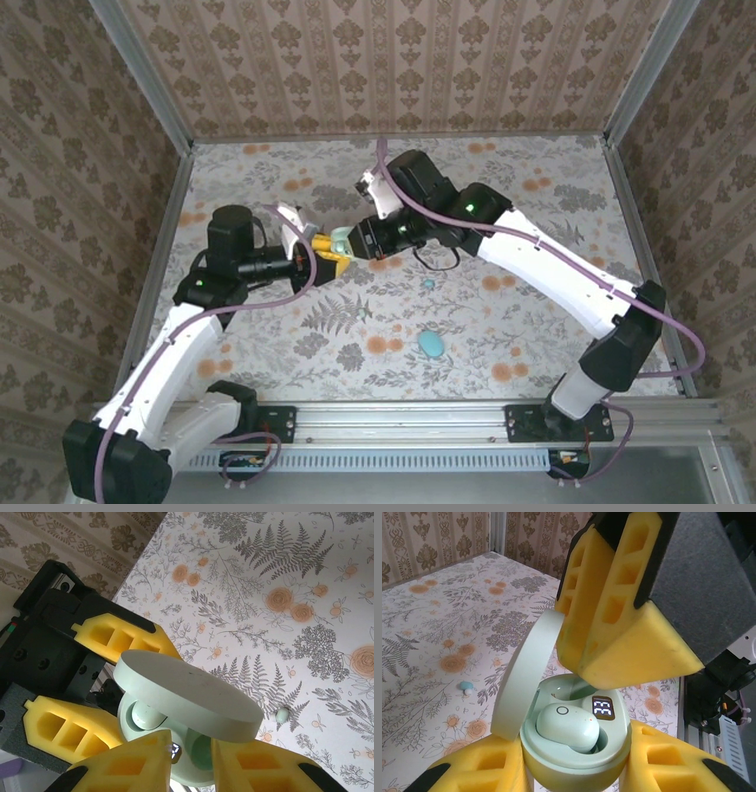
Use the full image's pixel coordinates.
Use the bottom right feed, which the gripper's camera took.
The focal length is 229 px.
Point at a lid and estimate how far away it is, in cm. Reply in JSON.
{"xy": [525, 675], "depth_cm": 6.0}
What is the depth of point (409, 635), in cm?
44.0
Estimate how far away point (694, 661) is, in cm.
7.4
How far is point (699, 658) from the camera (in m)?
0.074
